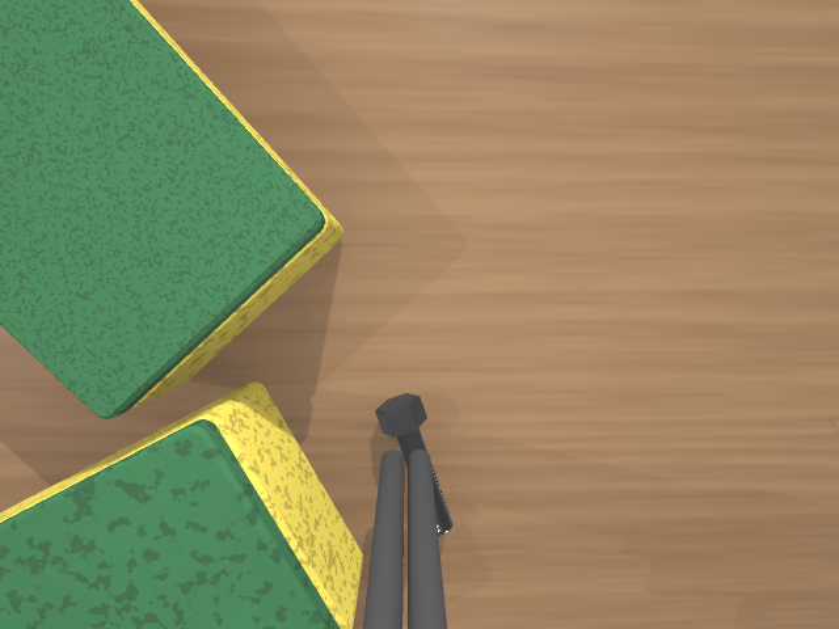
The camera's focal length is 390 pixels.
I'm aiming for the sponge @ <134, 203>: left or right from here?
left

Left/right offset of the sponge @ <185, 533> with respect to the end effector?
left by 5 cm

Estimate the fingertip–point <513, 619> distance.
7 cm

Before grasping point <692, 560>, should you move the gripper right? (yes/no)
yes

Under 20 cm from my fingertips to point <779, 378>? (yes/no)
yes

